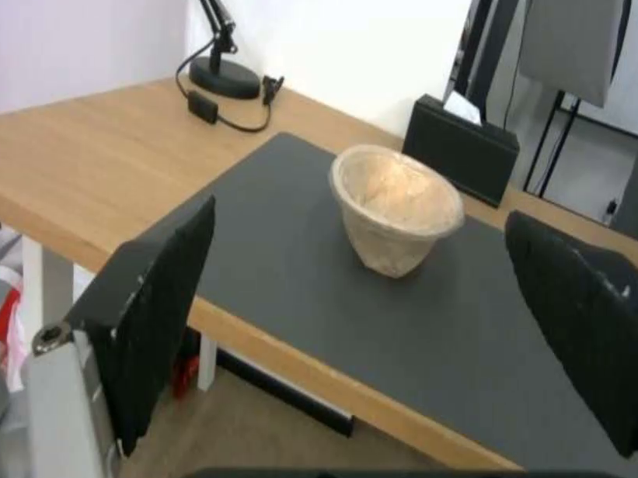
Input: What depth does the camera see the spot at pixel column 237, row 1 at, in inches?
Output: 36.6
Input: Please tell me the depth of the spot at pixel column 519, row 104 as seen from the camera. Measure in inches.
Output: 108.4
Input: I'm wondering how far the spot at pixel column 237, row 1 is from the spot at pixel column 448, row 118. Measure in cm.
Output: 57.6
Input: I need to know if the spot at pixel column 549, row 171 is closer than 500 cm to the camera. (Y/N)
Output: Y
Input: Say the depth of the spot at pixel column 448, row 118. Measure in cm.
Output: 68.7
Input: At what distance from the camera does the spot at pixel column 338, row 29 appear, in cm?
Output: 87.2
